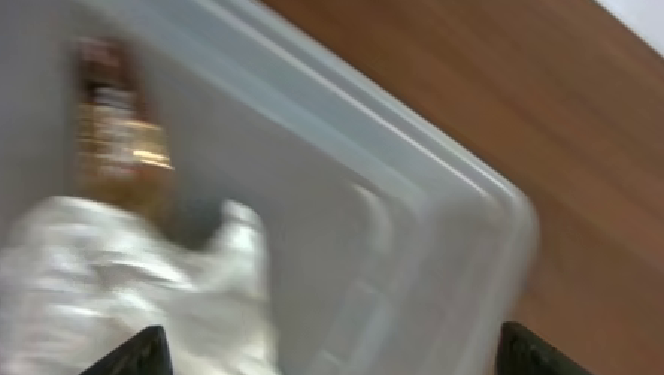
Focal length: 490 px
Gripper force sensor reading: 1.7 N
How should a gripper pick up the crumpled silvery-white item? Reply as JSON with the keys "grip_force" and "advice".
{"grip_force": "light", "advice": "Pinch a raised fold gently and lift slowly so it does not tear or get crushed."}
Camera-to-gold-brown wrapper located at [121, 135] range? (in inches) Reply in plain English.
Somewhere near 9.8 inches.
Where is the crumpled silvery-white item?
It is inside the grey plastic container, next to a shiny gold and brown item.
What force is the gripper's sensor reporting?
1.7 N
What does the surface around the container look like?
It is a brown surface that looks like wood.
